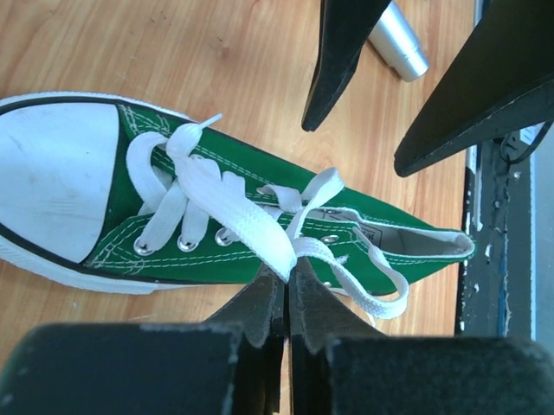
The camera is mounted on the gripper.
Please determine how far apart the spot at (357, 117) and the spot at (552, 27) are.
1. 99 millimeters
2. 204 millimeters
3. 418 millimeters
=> 2
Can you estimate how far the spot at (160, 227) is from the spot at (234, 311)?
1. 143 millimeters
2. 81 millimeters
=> 2
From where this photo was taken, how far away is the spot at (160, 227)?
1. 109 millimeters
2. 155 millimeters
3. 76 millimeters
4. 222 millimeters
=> 2
